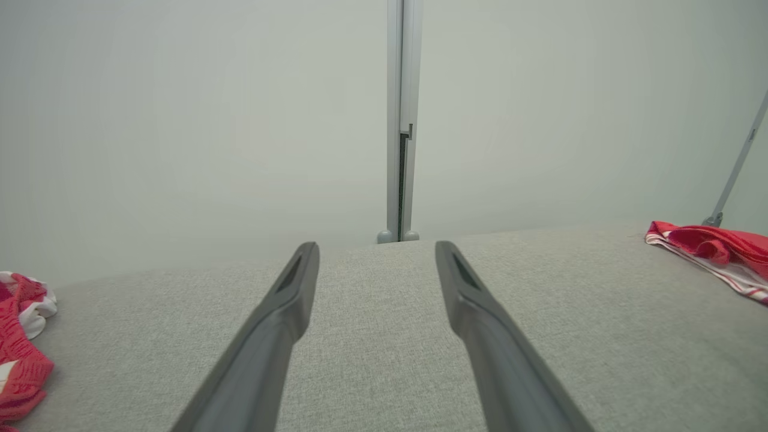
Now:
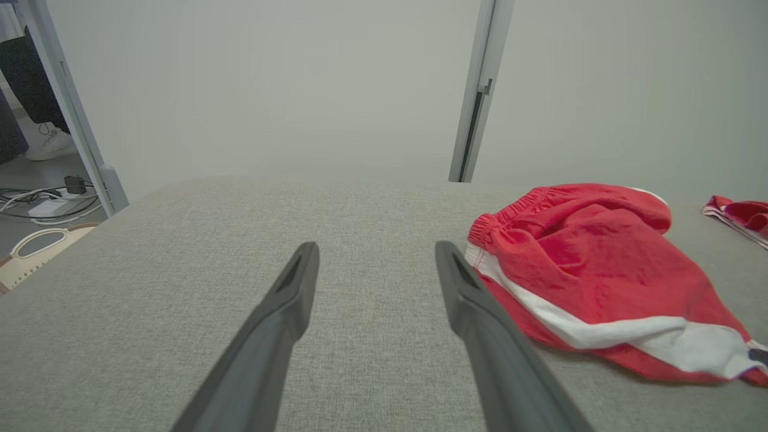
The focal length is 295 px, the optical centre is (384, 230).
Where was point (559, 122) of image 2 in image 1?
[487, 159]
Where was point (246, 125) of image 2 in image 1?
[145, 205]
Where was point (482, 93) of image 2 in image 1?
[406, 137]
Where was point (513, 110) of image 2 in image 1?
[439, 153]
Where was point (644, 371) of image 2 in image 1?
out of view
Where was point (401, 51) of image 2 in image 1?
[311, 107]
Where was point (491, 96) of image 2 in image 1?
[415, 142]
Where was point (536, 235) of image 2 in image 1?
hidden
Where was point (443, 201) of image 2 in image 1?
[368, 286]
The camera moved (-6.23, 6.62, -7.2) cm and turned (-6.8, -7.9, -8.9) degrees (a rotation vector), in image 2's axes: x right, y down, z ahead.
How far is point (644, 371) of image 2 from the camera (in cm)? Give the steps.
Same point in image 1: out of view, so can't triangulate
Depth by eye: about 19.5 cm
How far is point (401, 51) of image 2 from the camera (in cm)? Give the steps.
Same point in image 1: (311, 107)
Lens distortion: small
With the camera's turn undone = (311, 107) rotated by (6.8, 7.9, 8.9) degrees = (373, 59)
Disparity in x = 373 - 401 = -28 px
Pixels from centre = 373 - 384 = -11 px
Depth = (focal length * move right - pixels from centre * move ahead) / disparity = (295 * (-6.23) - (-11) * (-7.2)) / (-28) = (-1837.85 - 79.2) / (-28) = -1917.05 / (-28) = 68.5 cm
